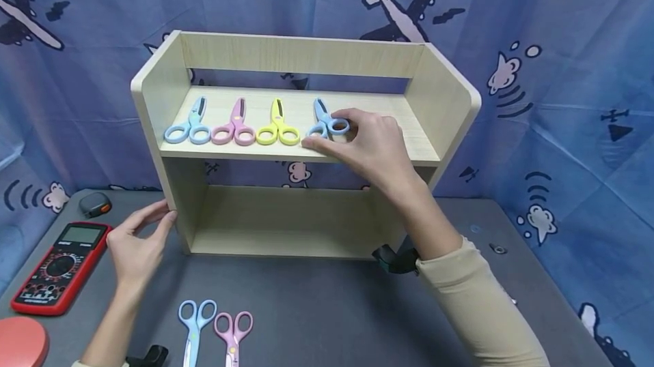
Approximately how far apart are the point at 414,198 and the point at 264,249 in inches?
13.87

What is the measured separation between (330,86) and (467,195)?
18.49 inches

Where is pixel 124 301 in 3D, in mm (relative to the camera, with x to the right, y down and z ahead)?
(-270, 176, 418)

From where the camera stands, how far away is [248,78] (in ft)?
1.917

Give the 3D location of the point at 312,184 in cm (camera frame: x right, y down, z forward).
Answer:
(-3.7, 0.2, 78.6)

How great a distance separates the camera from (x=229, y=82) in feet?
1.881

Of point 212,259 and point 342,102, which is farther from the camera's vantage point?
point 212,259

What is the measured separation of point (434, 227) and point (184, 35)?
0.465m

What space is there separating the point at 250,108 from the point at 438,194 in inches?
20.27

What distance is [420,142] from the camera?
0.486 m

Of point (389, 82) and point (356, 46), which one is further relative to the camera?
point (389, 82)

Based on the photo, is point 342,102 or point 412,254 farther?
point 342,102

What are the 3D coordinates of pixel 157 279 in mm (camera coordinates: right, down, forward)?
(-310, 195, 578)

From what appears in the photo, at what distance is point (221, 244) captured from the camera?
629 mm

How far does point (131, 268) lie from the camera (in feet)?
1.429

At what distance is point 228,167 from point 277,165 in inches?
4.41

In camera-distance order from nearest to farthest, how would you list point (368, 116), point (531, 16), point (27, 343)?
point (368, 116), point (27, 343), point (531, 16)

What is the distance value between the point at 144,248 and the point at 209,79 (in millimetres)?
339

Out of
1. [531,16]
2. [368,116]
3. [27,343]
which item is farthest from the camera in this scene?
[531,16]

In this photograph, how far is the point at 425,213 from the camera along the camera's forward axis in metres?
0.386

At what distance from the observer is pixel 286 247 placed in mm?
642

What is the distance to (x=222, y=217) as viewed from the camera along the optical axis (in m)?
0.678

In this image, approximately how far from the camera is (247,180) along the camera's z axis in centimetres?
76.0
